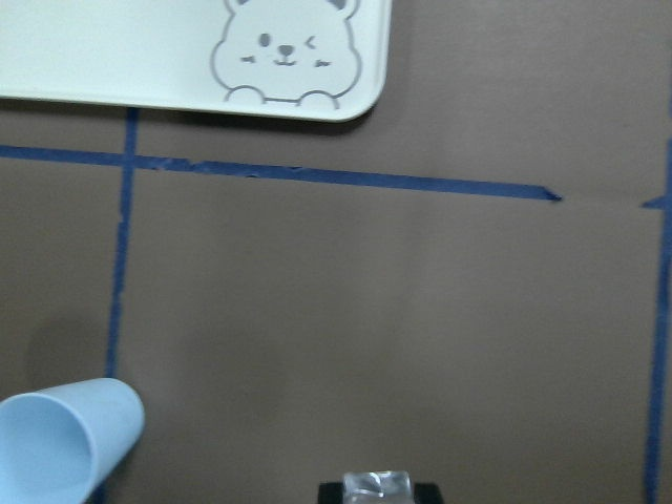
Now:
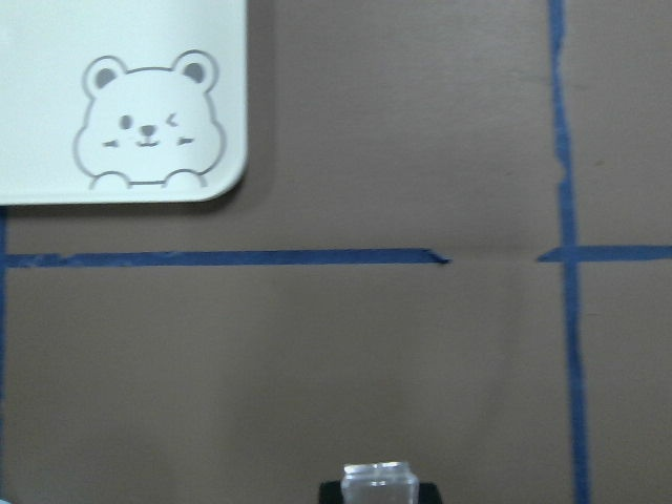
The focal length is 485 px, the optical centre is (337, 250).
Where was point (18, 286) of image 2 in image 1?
[145, 186]
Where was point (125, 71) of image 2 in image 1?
out of view
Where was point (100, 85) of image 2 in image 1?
[241, 1]
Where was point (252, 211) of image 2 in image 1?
[380, 138]
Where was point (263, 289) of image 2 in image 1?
[382, 213]
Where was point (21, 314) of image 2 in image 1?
[146, 213]
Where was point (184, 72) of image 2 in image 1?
out of view
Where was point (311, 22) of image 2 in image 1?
out of view
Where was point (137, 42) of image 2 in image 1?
out of view
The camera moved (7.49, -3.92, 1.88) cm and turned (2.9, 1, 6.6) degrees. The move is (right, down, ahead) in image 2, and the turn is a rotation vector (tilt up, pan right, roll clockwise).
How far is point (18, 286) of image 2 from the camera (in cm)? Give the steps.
Same point in image 1: (145, 186)
Lens distortion: small
Without the rotation = (145, 186) rotated by (-2.9, -1, -6.6) degrees = (131, 233)
Parallax in x = 131 - 18 = 113 px
Pixels from centre = 131 - 337 = -206 px
Depth = (focal length * move right - pixels from centre * move ahead) / parallax = (485 * 7.49 - (-206) * 1.88) / 113 = (3632.65 - (-387.28)) / 113 = 4019.93 / 113 = 35.6 cm
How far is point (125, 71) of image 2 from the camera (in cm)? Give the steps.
Same point in image 1: out of view, so can't triangulate
Depth by eye: about 35.3 cm
